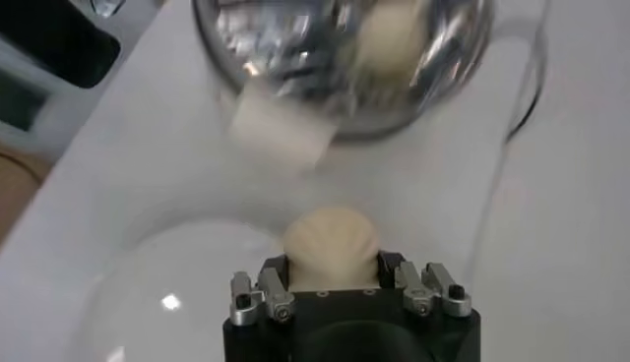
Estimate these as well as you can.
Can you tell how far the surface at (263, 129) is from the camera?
275 millimetres.
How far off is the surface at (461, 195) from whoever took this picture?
559 millimetres.
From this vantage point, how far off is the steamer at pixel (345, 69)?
352 millimetres.
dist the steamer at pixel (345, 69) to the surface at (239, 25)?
117 millimetres.
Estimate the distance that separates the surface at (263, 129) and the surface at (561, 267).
630 millimetres.
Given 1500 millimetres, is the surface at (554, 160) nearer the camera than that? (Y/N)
Y.
